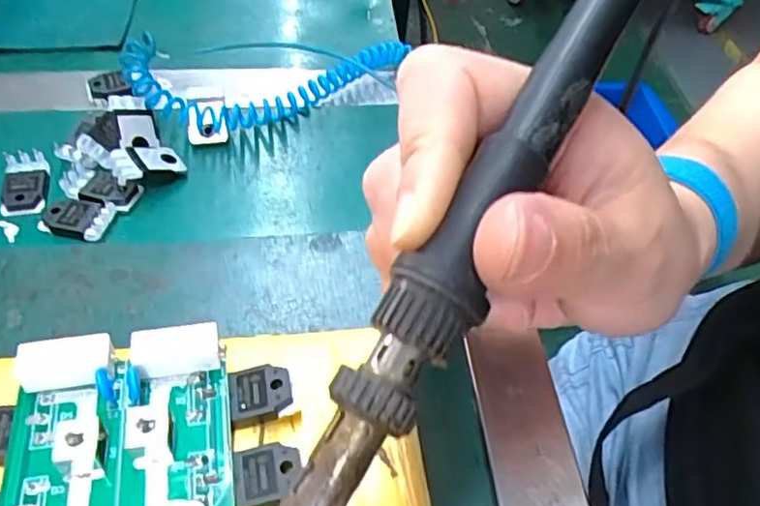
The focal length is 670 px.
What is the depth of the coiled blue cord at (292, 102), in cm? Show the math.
Opposite edges: (120, 56), (398, 65)
True size ~ 12.5 cm
Size in pixels = sqrt((398 - 120)**2 + (65 - 56)**2) = 278 px
Distance from the camera = focal length * true size / size in pixels = 670 * 12.5 / 278 = 30.1 cm
